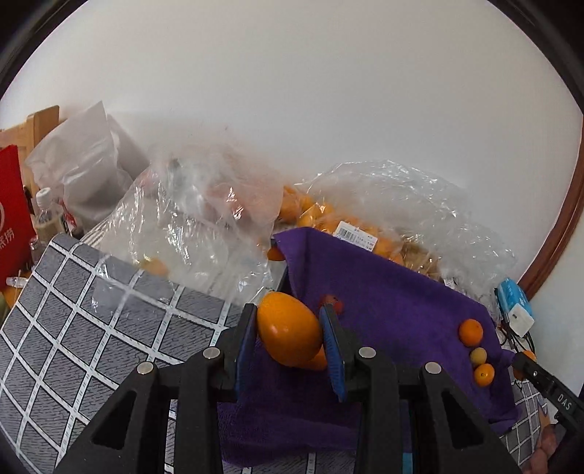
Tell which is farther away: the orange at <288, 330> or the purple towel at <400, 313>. The purple towel
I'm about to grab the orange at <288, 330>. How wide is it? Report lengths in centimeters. 2.8 centimeters
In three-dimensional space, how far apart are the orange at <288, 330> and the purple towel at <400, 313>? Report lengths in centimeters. 19.5 centimeters
